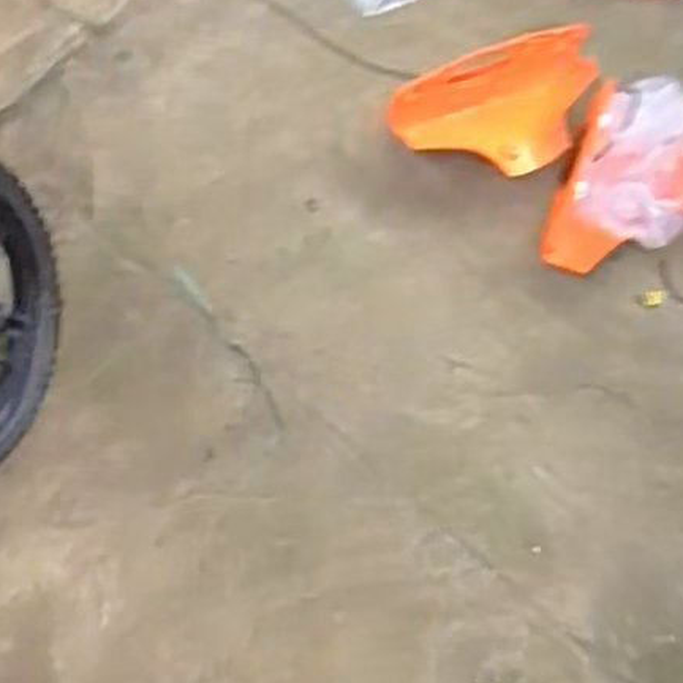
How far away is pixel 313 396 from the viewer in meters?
1.26

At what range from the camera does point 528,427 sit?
49.43 inches

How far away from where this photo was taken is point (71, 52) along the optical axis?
142.9 cm

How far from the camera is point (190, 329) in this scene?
1.25 m

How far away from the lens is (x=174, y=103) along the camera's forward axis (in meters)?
1.41

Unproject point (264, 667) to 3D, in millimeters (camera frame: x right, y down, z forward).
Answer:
(-90, 381, 1120)

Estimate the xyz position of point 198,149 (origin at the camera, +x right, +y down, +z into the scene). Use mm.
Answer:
(-209, -281, 1383)

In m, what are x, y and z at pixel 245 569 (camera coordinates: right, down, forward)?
(-0.117, 0.278, 1.165)

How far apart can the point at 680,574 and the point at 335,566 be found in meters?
0.42

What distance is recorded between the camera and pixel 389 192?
1.35 meters

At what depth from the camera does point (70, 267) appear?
1.29 m

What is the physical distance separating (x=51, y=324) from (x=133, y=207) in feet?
0.77

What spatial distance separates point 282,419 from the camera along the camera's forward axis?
1.25 metres

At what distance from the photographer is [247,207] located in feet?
4.50

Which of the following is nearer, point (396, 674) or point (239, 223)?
point (396, 674)

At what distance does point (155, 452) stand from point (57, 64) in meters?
0.62

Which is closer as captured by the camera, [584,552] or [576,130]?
[584,552]

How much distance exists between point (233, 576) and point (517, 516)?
361mm

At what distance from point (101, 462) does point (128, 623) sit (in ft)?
0.66

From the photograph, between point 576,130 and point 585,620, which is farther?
point 576,130

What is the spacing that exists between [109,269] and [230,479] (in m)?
0.34
